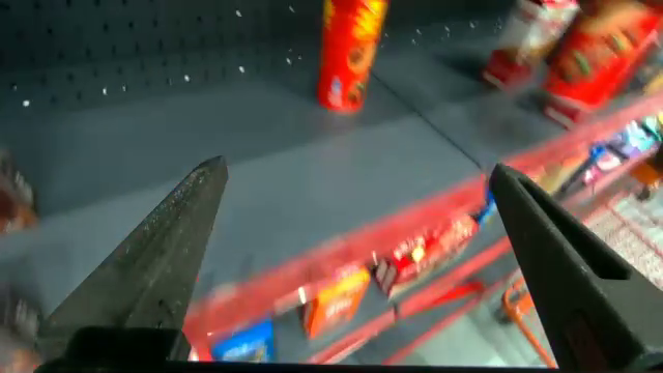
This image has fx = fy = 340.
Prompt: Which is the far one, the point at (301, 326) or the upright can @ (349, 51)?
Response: The point at (301, 326).

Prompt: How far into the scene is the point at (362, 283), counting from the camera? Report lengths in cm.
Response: 59 cm.

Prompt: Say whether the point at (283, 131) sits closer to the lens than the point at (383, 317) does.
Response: Yes.

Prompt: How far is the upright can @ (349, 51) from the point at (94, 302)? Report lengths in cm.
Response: 39 cm.

